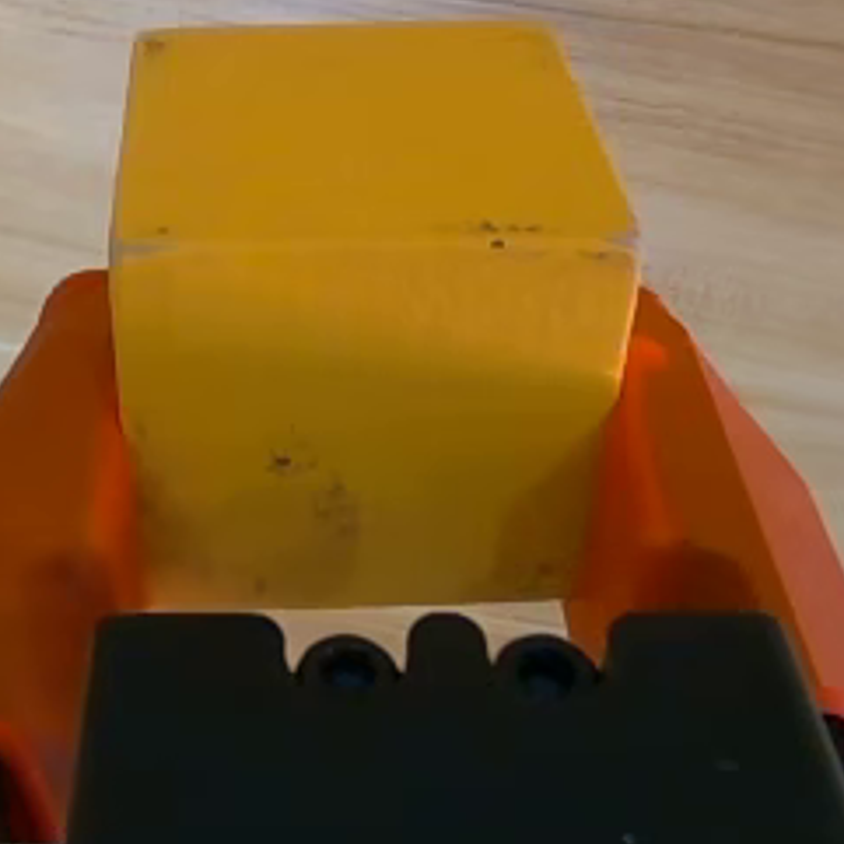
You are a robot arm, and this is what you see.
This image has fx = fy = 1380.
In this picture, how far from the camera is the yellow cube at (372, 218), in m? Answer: Roughly 0.11 m.
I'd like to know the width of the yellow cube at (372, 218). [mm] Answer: Approximately 43 mm.
